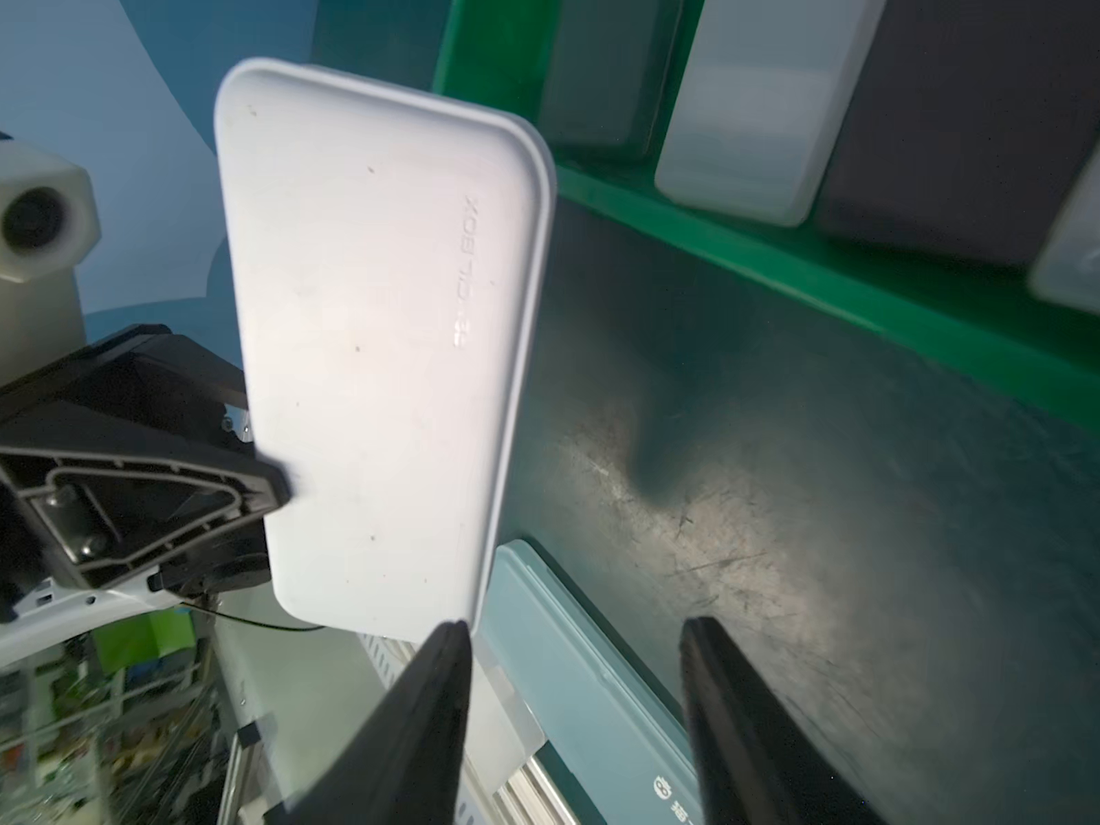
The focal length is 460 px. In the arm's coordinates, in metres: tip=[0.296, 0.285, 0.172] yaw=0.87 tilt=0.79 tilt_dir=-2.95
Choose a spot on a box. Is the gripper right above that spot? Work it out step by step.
Box: pixel (762, 256)
Where the gripper would land: (776, 508)
Error right in the picture ≈ 0.013 m (measured parallel to the ground, though from here the point appears left of the landing spot)
Error up in the picture ≈ 0.095 m
Picture right, in the arm's axes = (cos(yaw), sin(yaw)) = (cos(0.87), sin(0.87)) = (0.645, 0.764)
Picture up, in the arm's axes = (-sin(yaw), cos(yaw)) = (-0.764, 0.645)
Move = error right * picture right + error up * picture up = 0.013 * (0.645, 0.764) + 0.095 * (-0.764, 0.645) = (-0.064, 0.071) m
Target = tip + move = (0.296, 0.285) + (-0.064, 0.071) = (0.232, 0.356) m
Length of the move = sqrt((-0.064)^2 + 0.071^2) = 0.096 m
Lined up (within 0.02 m)? 0.096 >= 0.02, so no
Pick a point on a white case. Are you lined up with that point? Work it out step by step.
White case: pixel (377, 342)
Where the gripper would land: (776, 508)
Error right in the picture ≈ -0.070 m
Error up in the picture ≈ 0.065 m
Picture right, in the arm's axes = (cos(yaw), sin(yaw)) = (cos(0.87), sin(0.87)) = (0.645, 0.764)
Picture up, in the arm's axes = (-sin(yaw), cos(yaw)) = (-0.764, 0.645)
Move = error right * picture right + error up * picture up = -0.070 * (0.645, 0.764) + 0.065 * (-0.764, 0.645) = (-0.095, -0.012) m
Target = tip + move = (0.296, 0.285) + (-0.095, -0.012) = (0.201, 0.273) m
Length of the move = sqrt((-0.095)^2 + (-0.012)^2) = 0.096 m
Lined up (within 0.02 m)? 0.096 >= 0.02, so no
